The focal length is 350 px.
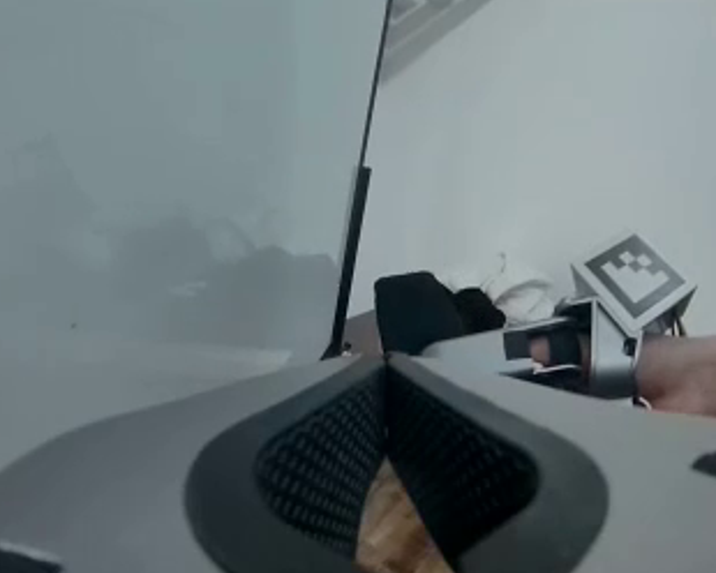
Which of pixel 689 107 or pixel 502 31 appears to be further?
pixel 502 31

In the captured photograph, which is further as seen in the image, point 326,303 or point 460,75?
point 460,75

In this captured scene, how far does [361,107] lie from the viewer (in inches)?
18.91

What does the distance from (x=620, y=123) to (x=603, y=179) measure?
0.703 feet

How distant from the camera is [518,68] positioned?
1122 mm

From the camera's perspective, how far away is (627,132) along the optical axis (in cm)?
95.2

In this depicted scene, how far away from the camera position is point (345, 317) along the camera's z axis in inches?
25.48

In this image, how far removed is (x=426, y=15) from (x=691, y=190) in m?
1.366

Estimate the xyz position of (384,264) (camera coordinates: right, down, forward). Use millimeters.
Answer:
(122, -99, 1622)

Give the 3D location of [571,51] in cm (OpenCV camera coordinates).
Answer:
(83.2, -85.1, 98.5)

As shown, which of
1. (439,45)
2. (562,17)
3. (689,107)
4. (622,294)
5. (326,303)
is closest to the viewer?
(622,294)

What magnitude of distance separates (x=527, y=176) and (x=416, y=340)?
1.198m

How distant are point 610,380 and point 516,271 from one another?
0.902 metres

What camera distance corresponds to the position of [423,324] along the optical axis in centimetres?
27.5

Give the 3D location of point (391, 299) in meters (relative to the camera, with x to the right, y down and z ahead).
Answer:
(0.028, 0.011, 0.293)

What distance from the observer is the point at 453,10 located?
3.970 ft

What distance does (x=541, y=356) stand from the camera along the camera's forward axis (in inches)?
8.60

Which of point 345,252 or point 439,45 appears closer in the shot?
point 345,252

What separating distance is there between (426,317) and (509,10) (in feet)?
4.999

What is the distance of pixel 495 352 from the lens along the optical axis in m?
0.230

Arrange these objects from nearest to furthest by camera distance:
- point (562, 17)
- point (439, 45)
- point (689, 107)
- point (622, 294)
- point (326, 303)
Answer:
1. point (622, 294)
2. point (326, 303)
3. point (689, 107)
4. point (562, 17)
5. point (439, 45)

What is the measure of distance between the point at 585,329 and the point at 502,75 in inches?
53.93

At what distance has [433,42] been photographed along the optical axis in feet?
4.281
